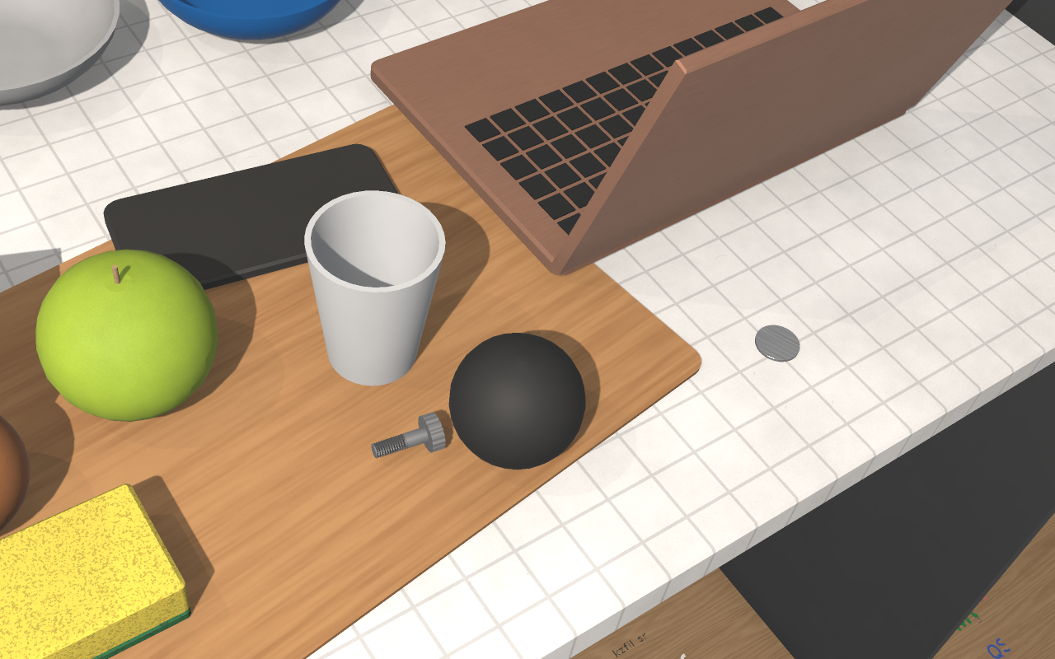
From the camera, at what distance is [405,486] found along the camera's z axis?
606 mm

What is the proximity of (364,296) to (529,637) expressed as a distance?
0.174 metres

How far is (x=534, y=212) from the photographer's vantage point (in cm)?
72.0

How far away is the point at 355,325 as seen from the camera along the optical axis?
0.596 meters

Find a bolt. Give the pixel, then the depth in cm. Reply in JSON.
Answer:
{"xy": [414, 437], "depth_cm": 60.9}

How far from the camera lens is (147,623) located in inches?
20.91

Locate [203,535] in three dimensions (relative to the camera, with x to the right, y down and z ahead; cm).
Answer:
(-15.1, 9.6, 57.6)

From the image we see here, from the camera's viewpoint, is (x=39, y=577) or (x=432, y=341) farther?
(x=432, y=341)

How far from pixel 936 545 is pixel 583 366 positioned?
718 mm

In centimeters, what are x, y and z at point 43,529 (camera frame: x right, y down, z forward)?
(-21.0, 8.7, 53.6)

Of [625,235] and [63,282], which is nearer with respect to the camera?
[63,282]

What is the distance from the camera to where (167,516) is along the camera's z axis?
1.904 feet

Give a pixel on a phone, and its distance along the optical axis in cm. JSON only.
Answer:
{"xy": [242, 214], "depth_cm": 69.8}

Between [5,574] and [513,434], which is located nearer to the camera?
[5,574]

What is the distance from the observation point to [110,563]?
1.737ft

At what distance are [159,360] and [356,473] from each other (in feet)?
0.360

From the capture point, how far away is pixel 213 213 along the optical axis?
0.696m

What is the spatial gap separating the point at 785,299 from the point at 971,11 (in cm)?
19.5

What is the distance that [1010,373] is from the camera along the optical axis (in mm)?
704
